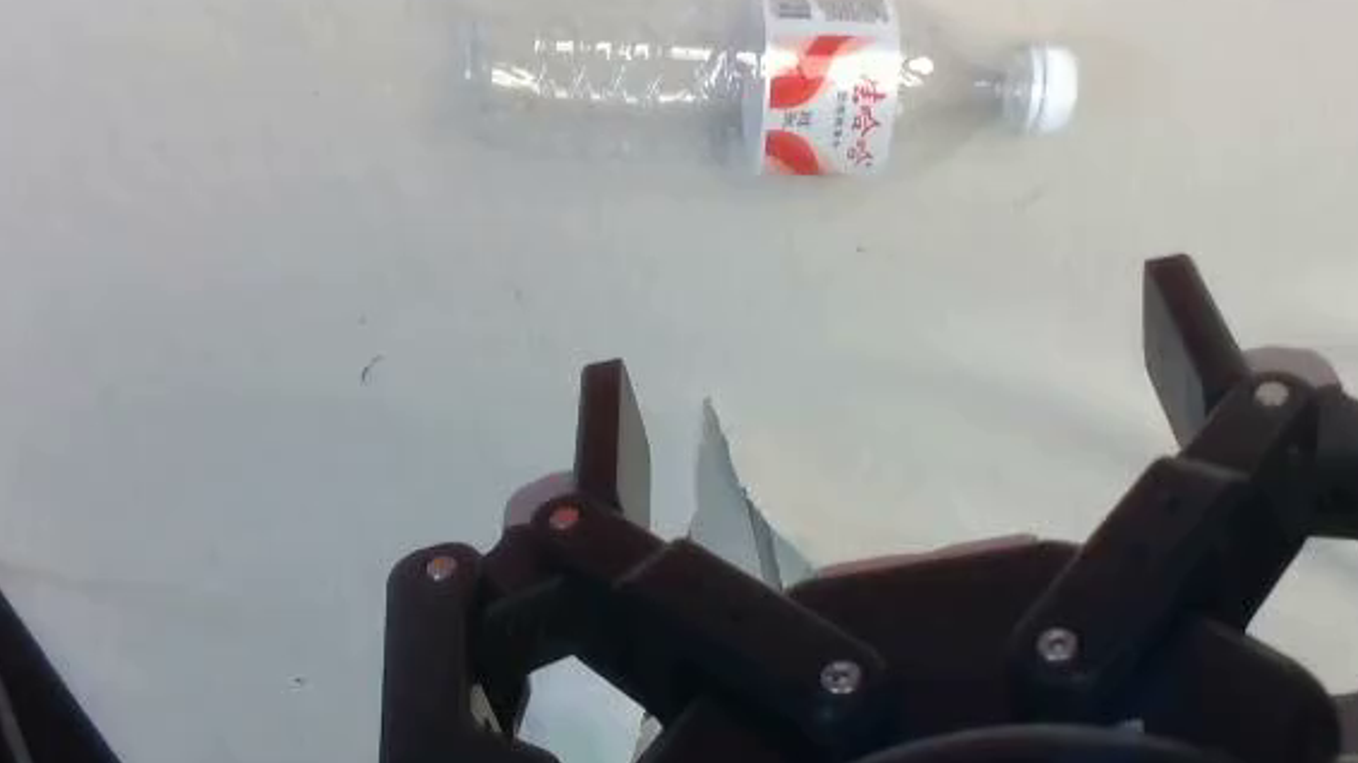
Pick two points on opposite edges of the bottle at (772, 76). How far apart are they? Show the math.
Physical size ≈ 23.5 cm
Edges: (461, 58), (1076, 95)
Size in the image = √((1076 − 461)² + (95 − 58)²) = 616 px
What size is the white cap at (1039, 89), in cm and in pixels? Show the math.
Physical size ≈ 2.6 cm
Edges: (1004, 89), (1076, 89)
Size in the image = 1076 − 1004 = 72 px
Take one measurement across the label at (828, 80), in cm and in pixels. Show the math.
Physical size ≈ 4.8 cm
Edges: (763, 79), (898, 83)
Size in the image = √((898 − 763)² + (83 − 79)²) = 135 px
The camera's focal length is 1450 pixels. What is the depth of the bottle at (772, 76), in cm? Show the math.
Depth = focal length × physical size ÷ size in the image = 1450 × 23.5 ÷ 616 = 55.3 cm
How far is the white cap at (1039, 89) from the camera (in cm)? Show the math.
Depth = focal length × physical size ÷ size in the image = 1450 × 2.6 ÷ 72 = 52.4 cm
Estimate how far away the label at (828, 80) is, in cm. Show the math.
Depth = focal length × physical size ÷ size in the image = 1450 × 4.8 ÷ 135 = 51.6 cm
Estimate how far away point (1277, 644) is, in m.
0.808
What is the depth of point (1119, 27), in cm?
57.5
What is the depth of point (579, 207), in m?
0.614
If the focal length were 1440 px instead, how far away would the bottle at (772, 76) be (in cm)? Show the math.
Depth = focal length × physical size ÷ size in the image = 1440 × 23.5 ÷ 616 = 54.9 cm
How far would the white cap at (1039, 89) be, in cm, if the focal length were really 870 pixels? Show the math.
Depth = focal length × physical size ÷ size in the image = 870 × 2.6 ÷ 72 = 31.4 cm
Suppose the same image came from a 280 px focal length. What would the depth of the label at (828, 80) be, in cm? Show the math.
Depth = focal length × physical size ÷ size in the image = 280 × 4.8 ÷ 135 = 10.0 cm
